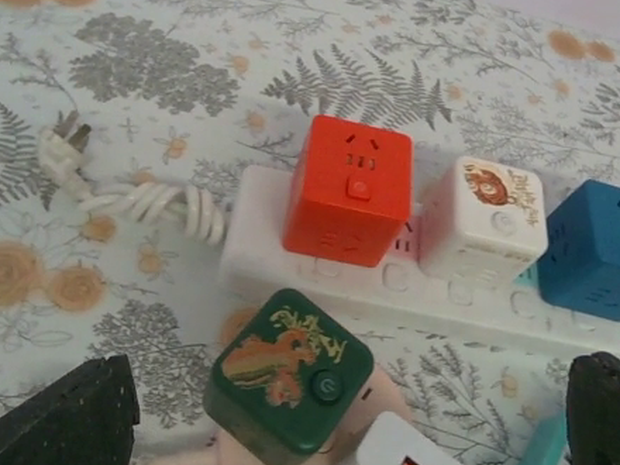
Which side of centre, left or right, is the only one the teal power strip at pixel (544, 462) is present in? Right
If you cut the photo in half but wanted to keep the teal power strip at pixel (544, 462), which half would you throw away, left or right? Left
